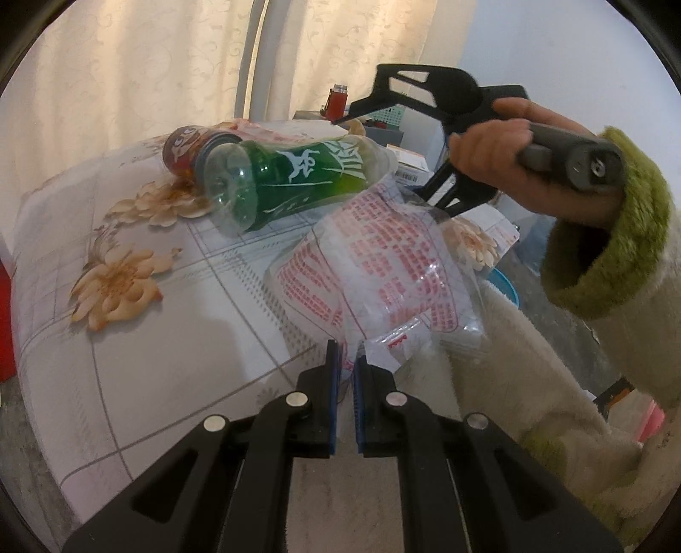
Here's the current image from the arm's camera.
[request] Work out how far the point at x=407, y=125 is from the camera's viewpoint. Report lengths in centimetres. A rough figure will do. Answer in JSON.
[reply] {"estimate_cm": 128}
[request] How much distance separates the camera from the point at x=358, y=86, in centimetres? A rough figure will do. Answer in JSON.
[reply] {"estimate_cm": 116}
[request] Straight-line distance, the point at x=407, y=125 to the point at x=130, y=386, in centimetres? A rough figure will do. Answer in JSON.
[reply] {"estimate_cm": 163}
